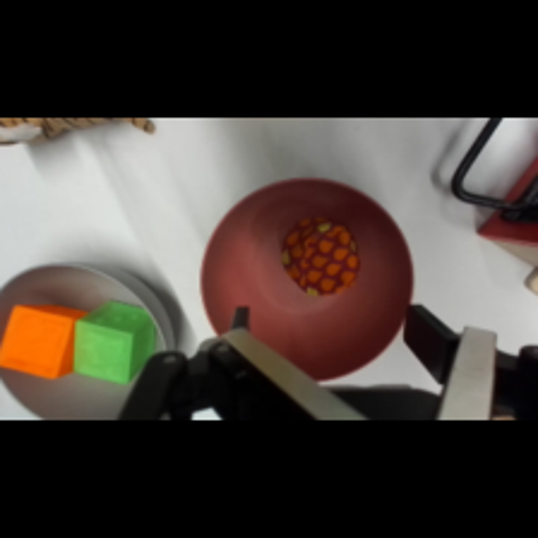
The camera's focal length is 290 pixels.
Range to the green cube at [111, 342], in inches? Looks like 10.8 in.
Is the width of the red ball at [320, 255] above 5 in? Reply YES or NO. NO
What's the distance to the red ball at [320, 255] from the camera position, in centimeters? The camera is 25.7 cm from the red ball at [320, 255].
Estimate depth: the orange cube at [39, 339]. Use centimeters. Its depth is about 26.4 cm.
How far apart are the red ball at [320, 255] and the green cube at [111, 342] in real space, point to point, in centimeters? Close to 21.1 cm.
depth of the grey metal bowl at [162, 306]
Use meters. It's roughly 0.293 m from the lens.
